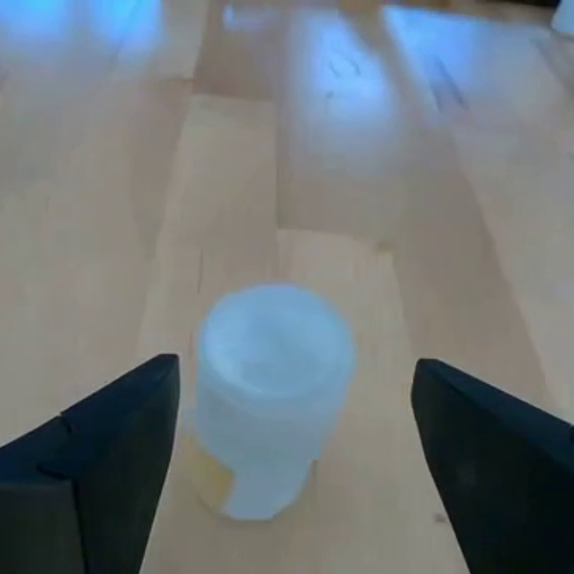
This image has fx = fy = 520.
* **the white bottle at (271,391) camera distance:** 10 cm
